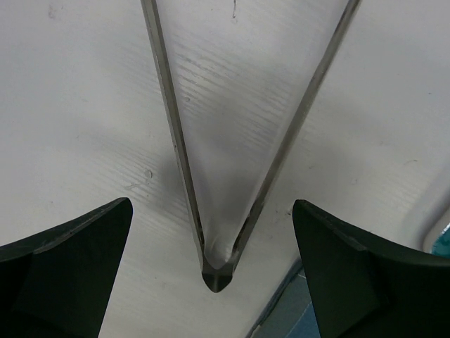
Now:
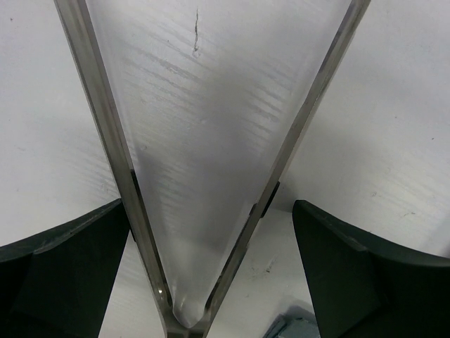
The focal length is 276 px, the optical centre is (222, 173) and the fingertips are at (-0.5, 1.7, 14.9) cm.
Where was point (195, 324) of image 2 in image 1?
[223, 265]
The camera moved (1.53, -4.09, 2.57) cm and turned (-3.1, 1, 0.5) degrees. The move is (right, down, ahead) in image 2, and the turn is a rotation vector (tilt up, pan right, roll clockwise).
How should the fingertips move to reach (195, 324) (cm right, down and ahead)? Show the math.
In image 1: (223, 265)
Lens distortion: small
Corrected for the turn = (223, 265) rotated by (3.1, -1, -0.5) degrees = (219, 249)
Shift in y = 249 − 324 = -75 px
Pixels from centre = 249 − 173 = 76 px
Depth = (focal length × move down − pixels from centre × move ahead) ÷ shift = (276 × (-4.09) − 76 × 2.57) ÷ (-75) = (-1128.84 − 195.32) ÷ (-75) = -1324.16 ÷ (-75) = 17.7 cm
Right of the camera = (x − centre x) × depth ÷ focal length = (195 − 222) × 17.7 ÷ 276 = -1.7 cm
Down from the camera = (y − centre y) × depth ÷ focal length = (324 − 173) × 17.7 ÷ 276 = 9.7 cm
Offset = (right, down, depth) − fingertips = (-1.7, 9.7, 17.7) − (-0.5, 1.7, 14.9) = (-1.2, 8.0, 2.8) cm
Between the fingers? no
